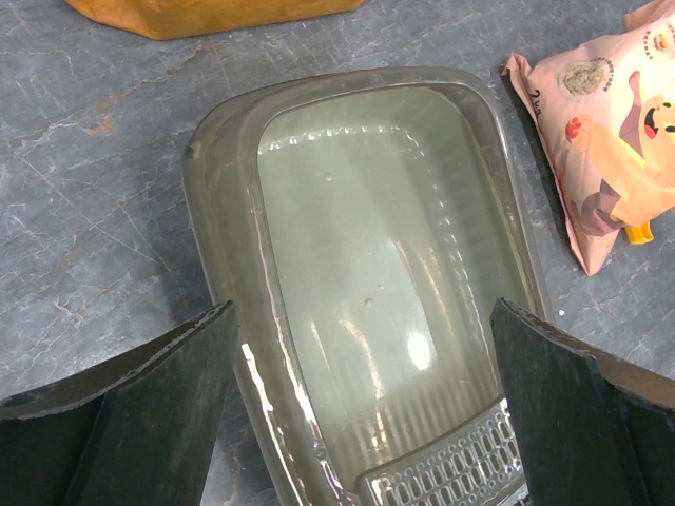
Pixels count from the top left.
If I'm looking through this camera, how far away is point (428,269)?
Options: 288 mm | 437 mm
437 mm

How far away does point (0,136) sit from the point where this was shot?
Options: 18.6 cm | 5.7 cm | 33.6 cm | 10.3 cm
33.6 cm

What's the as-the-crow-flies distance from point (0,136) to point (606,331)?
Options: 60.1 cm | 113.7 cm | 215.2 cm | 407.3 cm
60.1 cm

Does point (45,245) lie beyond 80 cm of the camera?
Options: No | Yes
No

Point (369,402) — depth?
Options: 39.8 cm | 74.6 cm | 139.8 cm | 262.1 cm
39.8 cm

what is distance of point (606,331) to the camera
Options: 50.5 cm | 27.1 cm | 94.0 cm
50.5 cm

